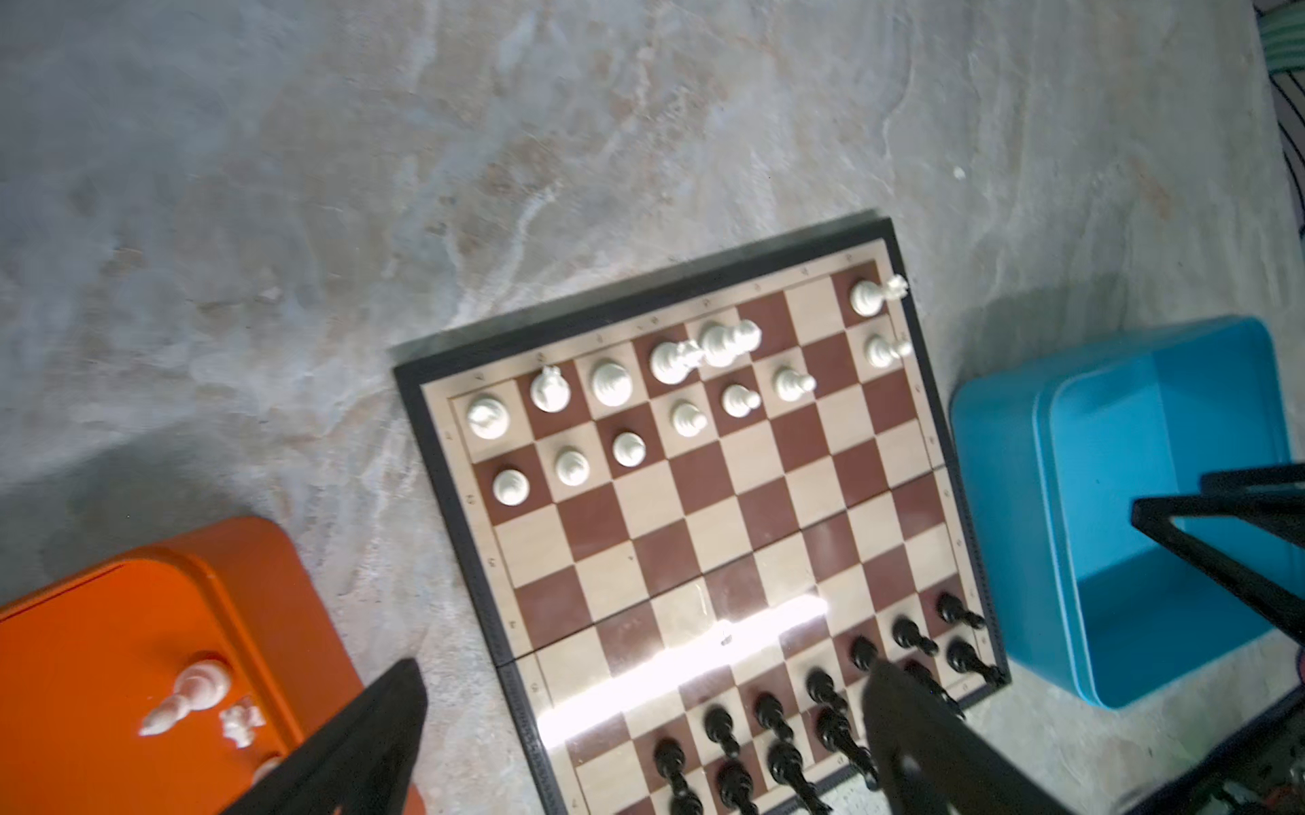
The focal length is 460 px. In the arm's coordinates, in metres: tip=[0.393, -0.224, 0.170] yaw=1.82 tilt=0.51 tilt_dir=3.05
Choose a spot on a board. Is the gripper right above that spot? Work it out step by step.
Board: at (673, 584)
Spot straight below the gripper: (585, 529)
Error right in the image ≈ 0.047 m
Error up in the image ≈ -0.030 m
Image right, in the arm's axes = (cos(yaw), sin(yaw)) = (cos(1.82), sin(1.82)) = (-0.247, 0.969)
Image up, in the arm's axes = (-sin(yaw), cos(yaw)) = (-0.969, -0.247)
Move = error right × image right + error up × image up = 0.047 × (-0.247, 0.969) + (-0.030) × (-0.969, -0.247) = (0.017, 0.053) m
New position = tip + move = (0.393, -0.224) + (0.017, 0.053) = (0.410, -0.171) m
Distance to move = √(0.017² + 0.053²) = 0.056 m
Lined up (within 0.02 m)? 0.056 ≥ 0.02, so no
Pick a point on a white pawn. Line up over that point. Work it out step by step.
White pawn: at (741, 400)
Spot straight below the gripper: (585, 529)
Error right in the image ≈ 0.083 m
Error up in the image ≈ 0.062 m
Image right, in the arm's axes = (cos(yaw), sin(yaw)) = (cos(1.82), sin(1.82)) = (-0.247, 0.969)
Image up, in the arm's axes = (-sin(yaw), cos(yaw)) = (-0.969, -0.247)
Move = error right × image right + error up × image up = 0.083 × (-0.247, 0.969) + 0.062 × (-0.969, -0.247) = (-0.081, 0.065) m
New position = tip + move = (0.393, -0.224) + (-0.081, 0.065) = (0.312, -0.159) m
Distance to move = √((-0.081)² + 0.065²) = 0.104 m
Already lined up (within 0.02 m)? 0.104 ≥ 0.02, so no
